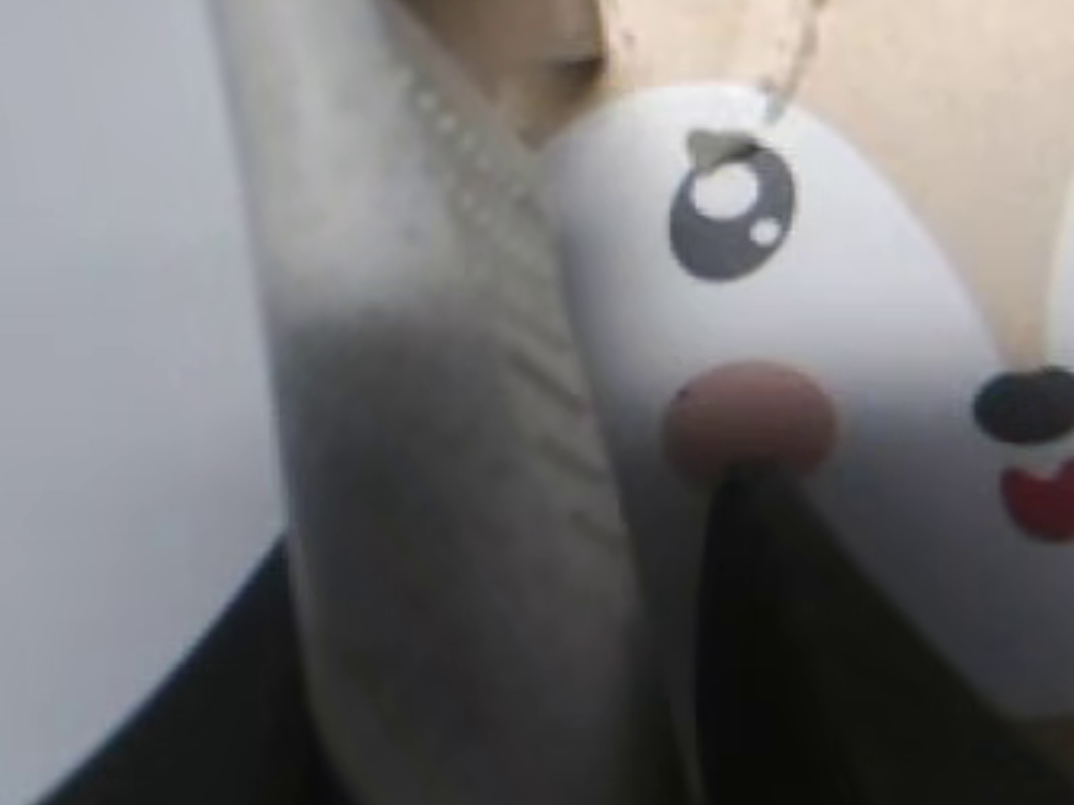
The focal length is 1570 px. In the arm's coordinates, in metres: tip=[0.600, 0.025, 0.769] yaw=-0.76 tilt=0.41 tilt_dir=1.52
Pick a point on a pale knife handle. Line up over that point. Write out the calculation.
Pale knife handle: at (456, 533)
Spot straight below the gripper: (558, 612)
Error right in the picture ≈ 0.005 m (as if seen from straight overhead; perspective puts the point's pixel left of the landing spot)
Error up in the picture ≈ 0.017 m
Picture right, in the arm's axes = (cos(yaw), sin(yaw)) = (cos(-0.76), sin(-0.76)) = (0.725, -0.689)
Picture up, in the arm's axes = (-sin(yaw), cos(yaw)) = (0.689, 0.725)
Move = error right · picture right + error up · picture up = 0.005 · (0.725, -0.689) + 0.017 · (0.689, 0.725) = (0.015, 0.009) m
New position = tip + move = (0.600, 0.025) + (0.015, 0.009) = (0.615, 0.034) m
Length of the move = √(0.015² + 0.009²) = 0.017 m
Lined up already (within 0.02 m)? 0.017 < 0.02, so yes
